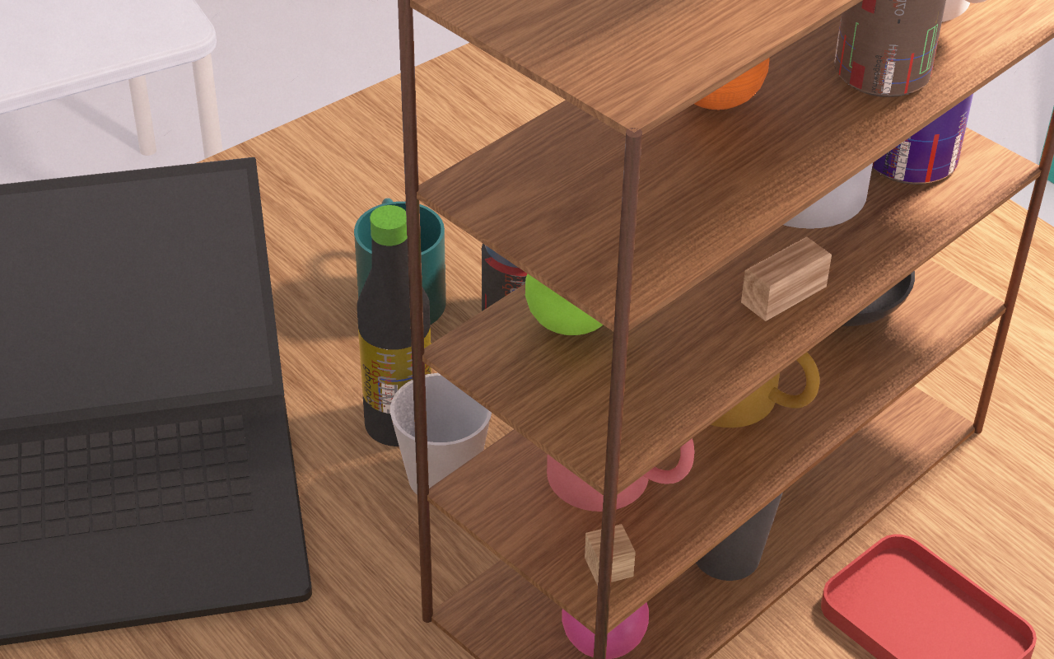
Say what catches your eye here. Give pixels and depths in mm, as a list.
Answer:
- bottle (387, 323): 1499 mm
- block (619, 556): 1282 mm

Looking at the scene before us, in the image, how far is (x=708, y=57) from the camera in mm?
1027

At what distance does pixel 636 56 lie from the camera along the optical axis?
1.03m

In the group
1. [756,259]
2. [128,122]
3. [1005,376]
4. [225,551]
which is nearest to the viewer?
[756,259]

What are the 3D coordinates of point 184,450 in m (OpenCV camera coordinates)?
(-0.291, 0.103, 1.570)

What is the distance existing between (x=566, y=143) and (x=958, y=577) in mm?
530

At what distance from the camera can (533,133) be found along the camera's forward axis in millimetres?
1210

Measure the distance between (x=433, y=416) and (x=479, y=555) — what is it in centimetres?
13.1

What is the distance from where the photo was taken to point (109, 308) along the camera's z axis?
1586 mm

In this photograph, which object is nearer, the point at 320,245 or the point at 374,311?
the point at 374,311

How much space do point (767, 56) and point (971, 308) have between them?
550 millimetres

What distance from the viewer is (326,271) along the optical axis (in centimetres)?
176.2

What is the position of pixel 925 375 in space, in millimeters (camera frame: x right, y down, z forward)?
(315, 36, 1461)

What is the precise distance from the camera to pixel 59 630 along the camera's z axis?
1.43m

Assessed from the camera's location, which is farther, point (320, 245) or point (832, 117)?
point (320, 245)

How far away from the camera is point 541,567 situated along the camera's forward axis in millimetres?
1308

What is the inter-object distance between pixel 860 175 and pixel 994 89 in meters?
2.08

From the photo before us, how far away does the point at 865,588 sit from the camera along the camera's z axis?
4.864 feet
